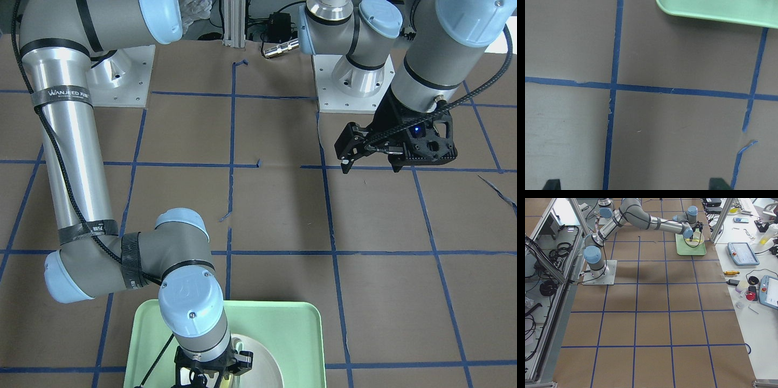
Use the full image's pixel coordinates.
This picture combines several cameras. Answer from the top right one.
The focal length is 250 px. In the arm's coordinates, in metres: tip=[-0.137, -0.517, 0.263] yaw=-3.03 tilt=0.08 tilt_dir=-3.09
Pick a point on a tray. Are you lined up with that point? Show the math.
Tray: at (717, 11)
Going straight down, the gripper lands at: (614, 115)
Gap right in the image ≈ 0.167 m
Gap up in the image ≈ 0.162 m
Image right, in the arm's axes = (cos(yaw), sin(yaw)) = (cos(-3.03), sin(-3.03)) = (-0.994, -0.111)
Image up, in the arm's axes = (-sin(yaw), cos(yaw)) = (0.111, -0.994)
Move = gap right × image right + gap up × image up = 0.167 × (-0.994, -0.111) + 0.162 × (0.111, -0.994) = (-0.148, -0.180) m
Goal = tip + move = (-0.137, -0.517) + (-0.148, -0.180) = (-0.285, -0.697) m
Distance to move = √((-0.148)² + (-0.180)²) = 0.233 m
Lined up (within 0.02 m)? 0.233 ≥ 0.02, so no
